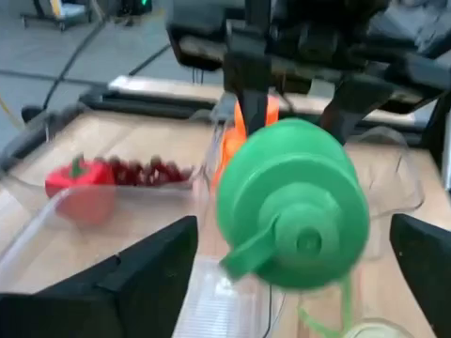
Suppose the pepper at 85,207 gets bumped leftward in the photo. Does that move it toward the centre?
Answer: No.
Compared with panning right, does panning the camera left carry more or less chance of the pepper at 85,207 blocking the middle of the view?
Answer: More.
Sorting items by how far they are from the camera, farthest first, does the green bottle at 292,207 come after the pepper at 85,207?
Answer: Yes.
